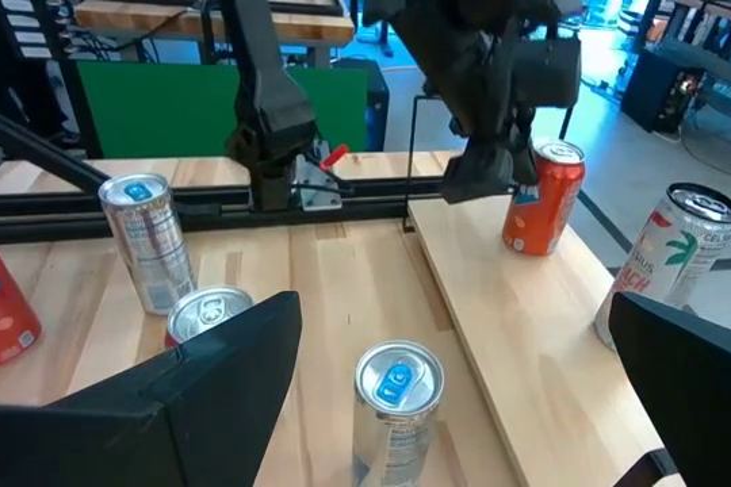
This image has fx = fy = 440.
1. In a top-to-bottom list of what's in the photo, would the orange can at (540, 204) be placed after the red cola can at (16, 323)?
no
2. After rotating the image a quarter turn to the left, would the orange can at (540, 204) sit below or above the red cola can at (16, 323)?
above
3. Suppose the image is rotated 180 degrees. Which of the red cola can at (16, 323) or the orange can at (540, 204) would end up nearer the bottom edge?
the orange can
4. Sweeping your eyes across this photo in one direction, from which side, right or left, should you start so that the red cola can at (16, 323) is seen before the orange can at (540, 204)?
left
